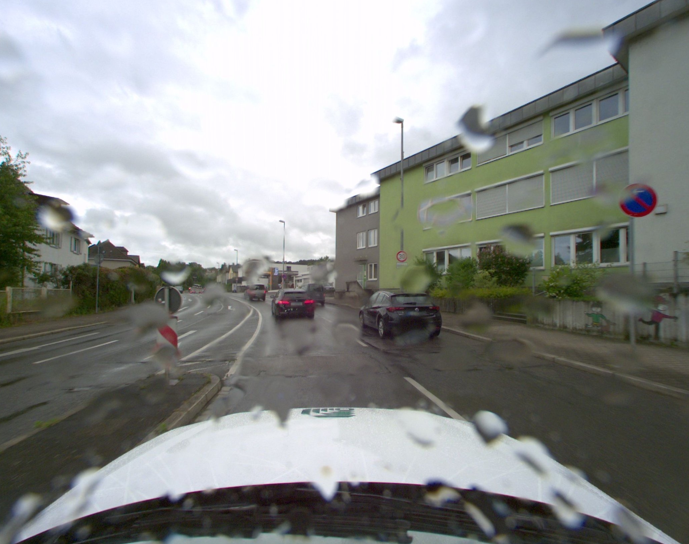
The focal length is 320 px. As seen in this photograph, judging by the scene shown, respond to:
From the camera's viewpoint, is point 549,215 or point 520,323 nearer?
point 520,323

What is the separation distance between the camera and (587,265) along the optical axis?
15797 mm

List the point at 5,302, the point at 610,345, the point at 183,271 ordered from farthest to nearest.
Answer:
the point at 5,302 > the point at 610,345 > the point at 183,271

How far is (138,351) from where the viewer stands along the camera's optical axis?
451 centimetres

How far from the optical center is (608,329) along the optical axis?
8760 mm

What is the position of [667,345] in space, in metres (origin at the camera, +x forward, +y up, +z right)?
(7.46, -1.59, 6.99)

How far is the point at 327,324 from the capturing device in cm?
1444

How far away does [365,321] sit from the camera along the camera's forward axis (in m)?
11.9

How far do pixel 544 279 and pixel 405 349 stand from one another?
237 inches

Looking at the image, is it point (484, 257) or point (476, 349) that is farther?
point (484, 257)

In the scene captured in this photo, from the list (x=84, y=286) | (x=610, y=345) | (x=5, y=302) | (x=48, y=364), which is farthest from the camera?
(x=84, y=286)

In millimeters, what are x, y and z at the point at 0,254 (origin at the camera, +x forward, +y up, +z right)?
(14327, 817, -16310)

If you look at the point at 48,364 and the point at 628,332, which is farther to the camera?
the point at 628,332

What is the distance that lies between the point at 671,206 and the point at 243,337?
1486 cm

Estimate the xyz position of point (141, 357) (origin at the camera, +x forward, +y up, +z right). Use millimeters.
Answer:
(4500, -1230, -2978)

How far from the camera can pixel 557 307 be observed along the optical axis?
10458mm

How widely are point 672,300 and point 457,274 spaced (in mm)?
9560

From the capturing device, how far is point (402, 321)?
8.94 m

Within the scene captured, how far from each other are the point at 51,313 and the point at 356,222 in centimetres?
2559

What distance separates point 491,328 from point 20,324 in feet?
58.3

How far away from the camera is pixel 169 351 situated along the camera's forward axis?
4.70 m

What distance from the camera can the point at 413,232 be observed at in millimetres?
24116

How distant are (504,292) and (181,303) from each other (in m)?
13.6
